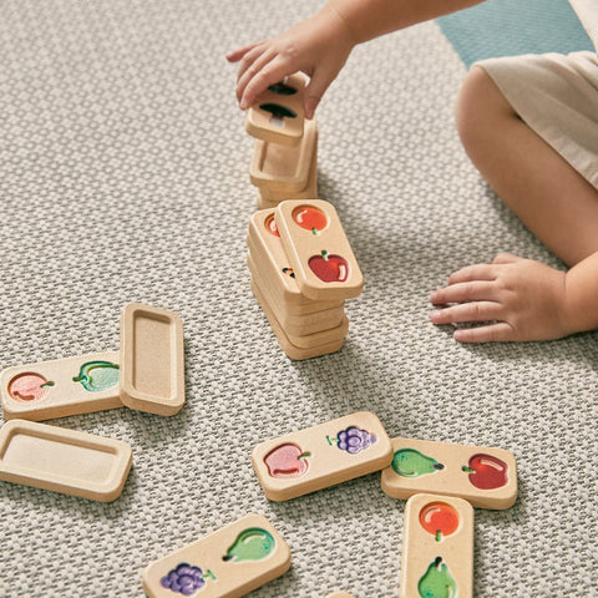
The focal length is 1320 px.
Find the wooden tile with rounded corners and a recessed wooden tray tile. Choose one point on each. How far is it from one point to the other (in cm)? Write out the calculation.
Wooden tile with rounded corners: at (322, 456), depth ≈ 74.5 cm
Recessed wooden tray tile: at (152, 359), depth ≈ 77.7 cm
Offset in the image plane ≈ 11.2 cm
Depth offset = 77.7 − 74.5 = 3.2 cm
Distance = √(offset in the image plane² + depth offset²) = √(11.2² + 3.2²) = 11.6 cm
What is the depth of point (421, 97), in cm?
95.9
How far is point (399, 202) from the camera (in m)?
0.888
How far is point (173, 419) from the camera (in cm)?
76.6
